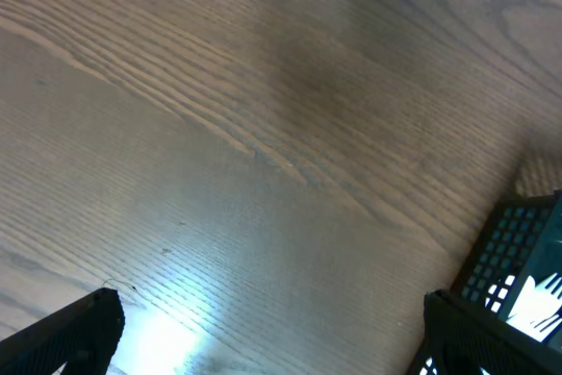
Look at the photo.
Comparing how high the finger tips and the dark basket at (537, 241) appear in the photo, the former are lower.
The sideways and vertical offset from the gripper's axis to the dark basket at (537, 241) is 8.3 inches right and 3.2 inches down.
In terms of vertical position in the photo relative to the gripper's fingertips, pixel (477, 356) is further down.
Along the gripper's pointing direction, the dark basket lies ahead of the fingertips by 5.8 inches.
